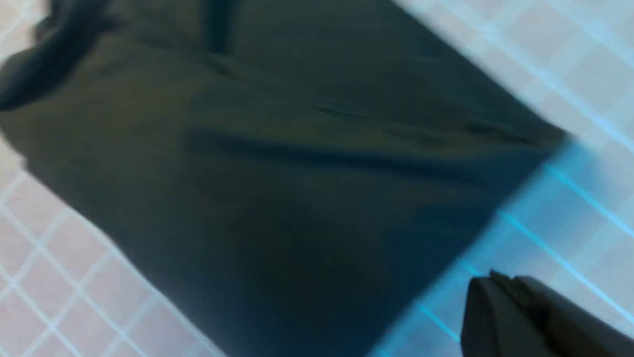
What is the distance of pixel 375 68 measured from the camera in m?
0.337

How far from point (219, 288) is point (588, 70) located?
0.273 m

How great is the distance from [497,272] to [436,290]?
40mm

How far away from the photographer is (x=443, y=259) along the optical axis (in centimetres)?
31.5

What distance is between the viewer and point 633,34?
31.0 centimetres

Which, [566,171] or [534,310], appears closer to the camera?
[534,310]

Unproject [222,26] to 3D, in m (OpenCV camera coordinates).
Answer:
(-0.068, -0.110, 0.364)

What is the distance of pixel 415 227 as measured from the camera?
0.308m

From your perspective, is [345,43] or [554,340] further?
[345,43]

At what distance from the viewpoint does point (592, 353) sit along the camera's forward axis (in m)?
0.079

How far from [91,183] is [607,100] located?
0.353 meters

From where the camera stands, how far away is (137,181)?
351 mm

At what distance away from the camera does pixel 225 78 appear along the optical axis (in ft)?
1.168

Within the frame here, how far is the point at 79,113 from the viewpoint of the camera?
0.378 meters

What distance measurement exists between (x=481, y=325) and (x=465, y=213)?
22.9cm

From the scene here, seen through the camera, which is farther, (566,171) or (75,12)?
(75,12)

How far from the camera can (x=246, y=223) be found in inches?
12.80

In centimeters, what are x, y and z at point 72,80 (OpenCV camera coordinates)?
(-18.7, -7.4, 38.6)

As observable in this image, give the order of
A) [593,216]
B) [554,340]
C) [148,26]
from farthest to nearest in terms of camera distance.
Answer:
[148,26]
[593,216]
[554,340]

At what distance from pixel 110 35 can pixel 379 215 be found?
247 millimetres

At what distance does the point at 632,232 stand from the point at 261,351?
242 millimetres

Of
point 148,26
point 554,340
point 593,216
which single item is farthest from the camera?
point 148,26

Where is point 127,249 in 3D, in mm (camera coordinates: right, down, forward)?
(-136, 51, 360)
